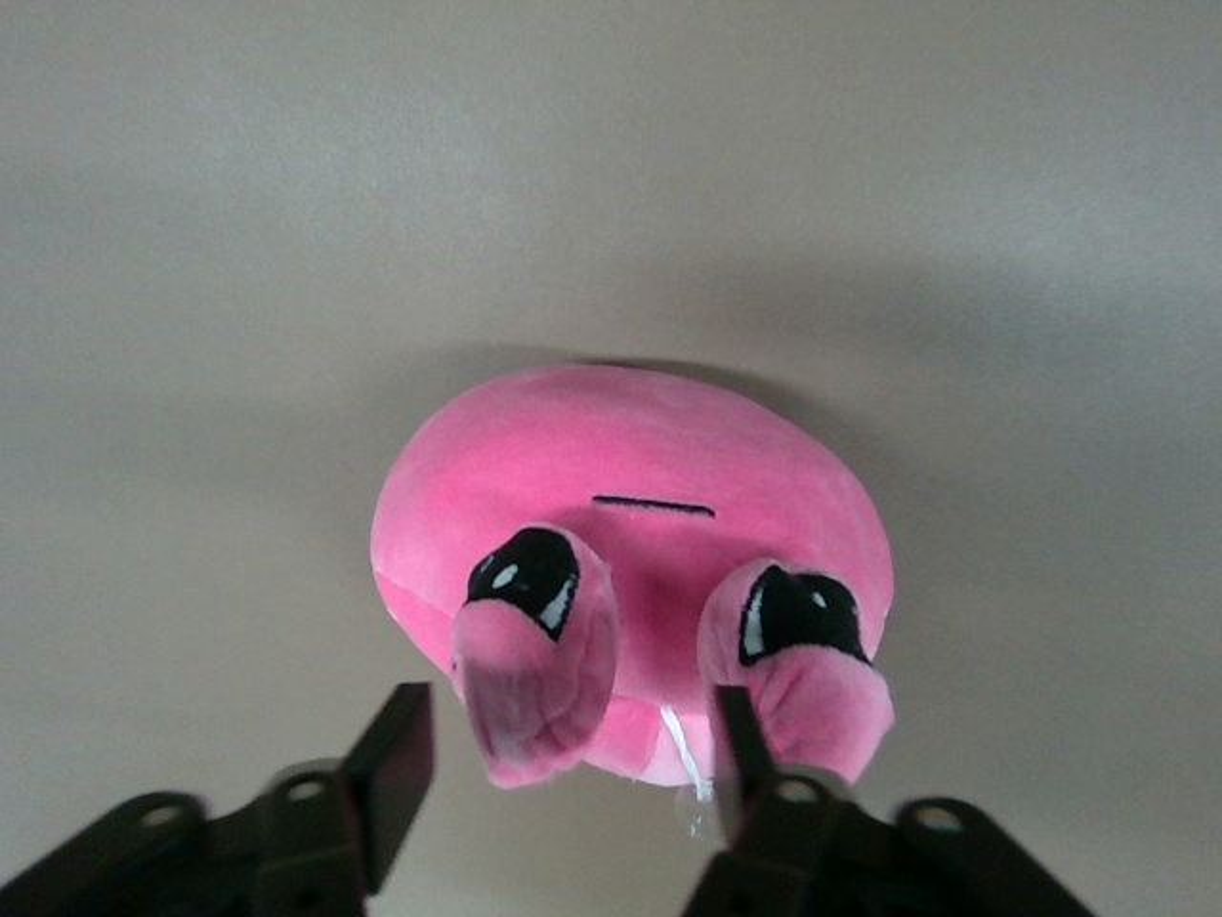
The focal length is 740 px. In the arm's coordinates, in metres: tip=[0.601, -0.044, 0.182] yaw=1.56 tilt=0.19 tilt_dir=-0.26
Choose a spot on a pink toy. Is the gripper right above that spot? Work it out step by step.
Pink toy: pixel (631, 574)
Spot straight below the gripper: (570, 746)
Gap right in the picture: about 0.013 m
Gap up in the picture: about 0.025 m
Picture right, in the arm's axes = (cos(yaw), sin(yaw)) = (cos(1.56), sin(1.56)) = (0.011, 1.000)
Picture up, in the arm's axes = (-sin(yaw), cos(yaw)) = (-1.000, 0.011)
Move = gap right * picture right + gap up * picture up = 0.013 * (0.011, 1.000) + 0.025 * (-1.000, 0.011) = (-0.025, 0.013) m
New position = tip + move = (0.601, -0.044) + (-0.025, 0.013) = (0.576, -0.031) m
Length of the move = sqrt((-0.025)^2 + 0.013^2) = 0.028 m
Lined up (within 0.02 m)? 0.028 >= 0.02, so no
